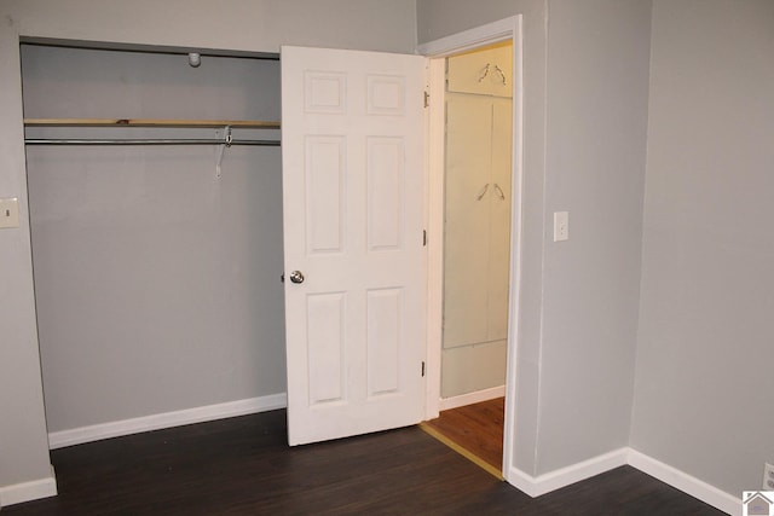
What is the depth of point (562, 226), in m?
2.758
